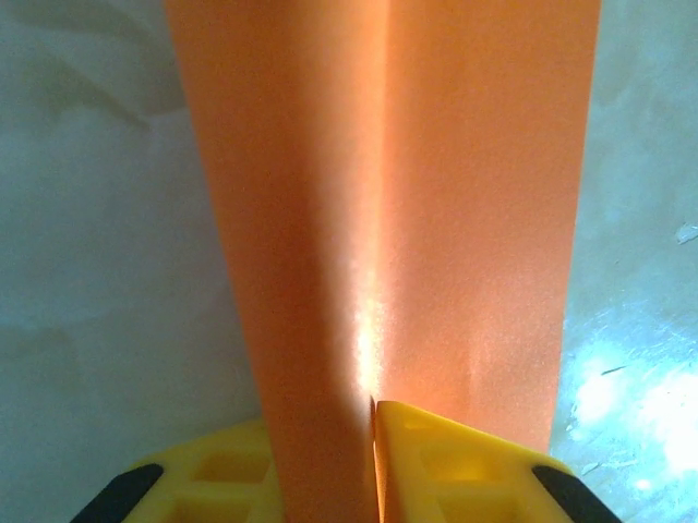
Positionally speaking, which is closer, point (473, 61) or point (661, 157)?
point (473, 61)

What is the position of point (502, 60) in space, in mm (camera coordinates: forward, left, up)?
(74, -28, 36)

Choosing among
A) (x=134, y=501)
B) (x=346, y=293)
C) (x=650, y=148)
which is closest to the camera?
(x=134, y=501)

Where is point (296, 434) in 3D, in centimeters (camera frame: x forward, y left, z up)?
(7.3, 0.8, -2.9)

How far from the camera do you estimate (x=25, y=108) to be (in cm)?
5.3

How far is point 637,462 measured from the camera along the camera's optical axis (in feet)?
0.500

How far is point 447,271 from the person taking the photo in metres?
0.086

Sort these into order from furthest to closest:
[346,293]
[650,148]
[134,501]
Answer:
[650,148] → [346,293] → [134,501]

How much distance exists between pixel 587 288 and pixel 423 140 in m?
0.063

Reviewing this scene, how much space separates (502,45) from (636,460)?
0.505 feet

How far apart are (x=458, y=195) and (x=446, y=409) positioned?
52mm

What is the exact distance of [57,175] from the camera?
0.188 feet

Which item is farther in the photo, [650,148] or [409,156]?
[650,148]

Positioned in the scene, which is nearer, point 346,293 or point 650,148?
point 346,293

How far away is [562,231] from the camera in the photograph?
9.5cm

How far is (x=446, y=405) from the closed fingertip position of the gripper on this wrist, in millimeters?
25

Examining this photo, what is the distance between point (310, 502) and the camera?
0.069m

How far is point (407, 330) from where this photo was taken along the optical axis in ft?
0.288

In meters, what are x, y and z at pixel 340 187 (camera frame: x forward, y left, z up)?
(0.069, 0.000, 0.012)

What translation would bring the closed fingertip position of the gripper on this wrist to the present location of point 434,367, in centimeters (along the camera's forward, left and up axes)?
(0.1, -2.0, 1.2)

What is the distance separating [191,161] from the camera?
0.063 meters

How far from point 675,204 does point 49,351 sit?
5.44 inches

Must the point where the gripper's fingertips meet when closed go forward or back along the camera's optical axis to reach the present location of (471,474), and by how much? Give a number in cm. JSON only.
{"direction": "back", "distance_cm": 2.2}

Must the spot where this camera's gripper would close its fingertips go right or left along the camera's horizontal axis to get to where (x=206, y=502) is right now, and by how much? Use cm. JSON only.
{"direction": "left", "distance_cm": 1.9}

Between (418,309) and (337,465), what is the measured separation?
0.033 metres

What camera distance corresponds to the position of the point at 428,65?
0.069 metres
